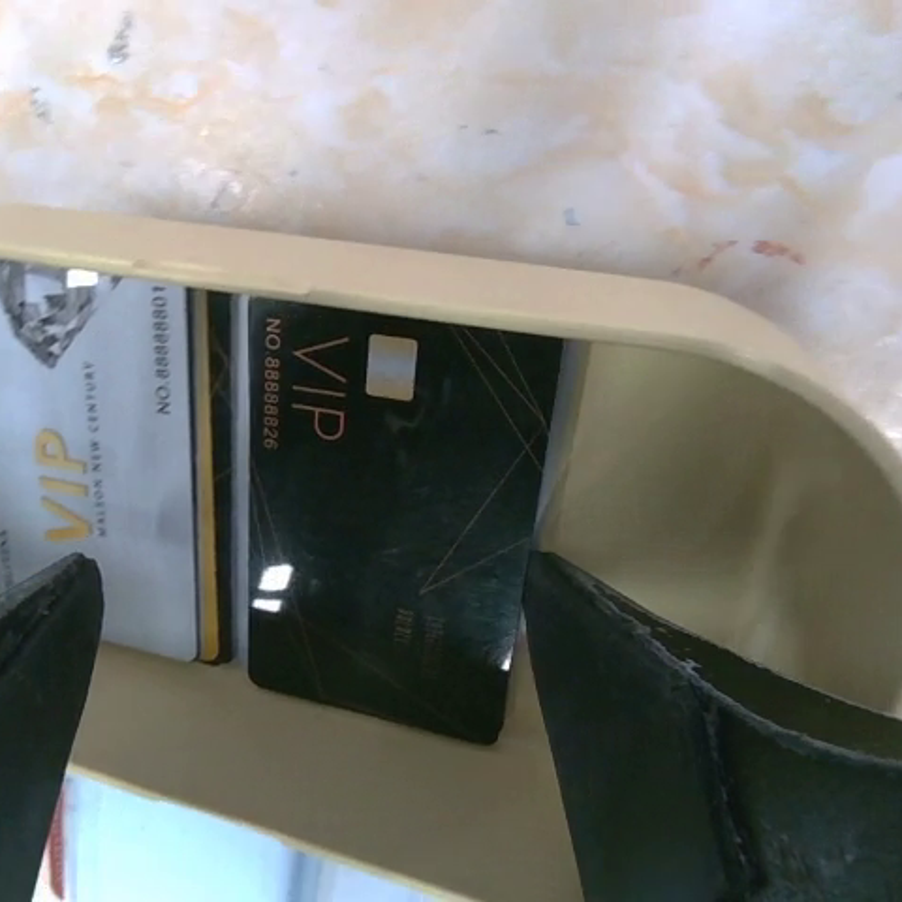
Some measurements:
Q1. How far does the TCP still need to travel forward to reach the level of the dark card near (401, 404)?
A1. 1.5cm.

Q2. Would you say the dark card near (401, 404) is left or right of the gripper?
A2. Right.

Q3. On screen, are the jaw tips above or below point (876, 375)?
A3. Below.

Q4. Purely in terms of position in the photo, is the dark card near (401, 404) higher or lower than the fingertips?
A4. Higher.

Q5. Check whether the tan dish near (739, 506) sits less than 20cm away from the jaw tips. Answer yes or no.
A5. Yes.

